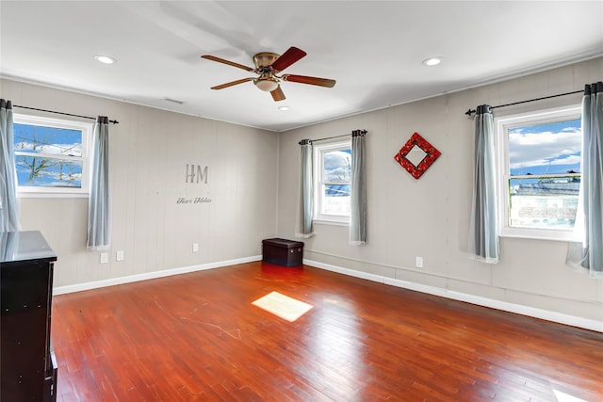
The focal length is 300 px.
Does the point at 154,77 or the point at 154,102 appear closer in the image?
the point at 154,77

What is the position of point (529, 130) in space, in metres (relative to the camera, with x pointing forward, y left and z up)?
(3.26, -2.45, 0.76)

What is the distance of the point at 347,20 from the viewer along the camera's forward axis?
7.45 feet

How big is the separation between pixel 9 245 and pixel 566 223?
4.38 m

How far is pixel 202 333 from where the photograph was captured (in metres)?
2.69

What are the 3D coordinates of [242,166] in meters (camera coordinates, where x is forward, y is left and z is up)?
(5.59, 1.09, 0.64)

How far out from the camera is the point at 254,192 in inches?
228

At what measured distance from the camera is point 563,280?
9.71 feet

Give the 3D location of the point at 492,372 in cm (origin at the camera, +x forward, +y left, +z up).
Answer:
(212, -134, -120)

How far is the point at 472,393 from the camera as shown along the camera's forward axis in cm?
189

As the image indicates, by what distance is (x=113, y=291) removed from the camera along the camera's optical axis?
3844 millimetres

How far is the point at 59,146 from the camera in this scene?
3787 millimetres

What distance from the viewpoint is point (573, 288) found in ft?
9.53

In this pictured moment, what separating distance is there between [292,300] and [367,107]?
9.59 feet

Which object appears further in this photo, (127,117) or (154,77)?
(127,117)

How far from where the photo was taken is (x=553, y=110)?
3.04 meters

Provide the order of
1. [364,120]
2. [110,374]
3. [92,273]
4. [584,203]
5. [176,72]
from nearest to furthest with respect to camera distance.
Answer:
[110,374] < [584,203] < [176,72] < [92,273] < [364,120]

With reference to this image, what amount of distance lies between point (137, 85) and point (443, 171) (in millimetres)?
3893

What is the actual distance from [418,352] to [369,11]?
8.54ft

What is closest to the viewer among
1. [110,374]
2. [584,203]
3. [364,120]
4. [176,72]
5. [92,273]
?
[110,374]

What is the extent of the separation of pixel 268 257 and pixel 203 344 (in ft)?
10.3

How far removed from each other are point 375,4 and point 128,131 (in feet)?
12.0

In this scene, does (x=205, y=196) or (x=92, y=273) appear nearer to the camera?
(x=92, y=273)
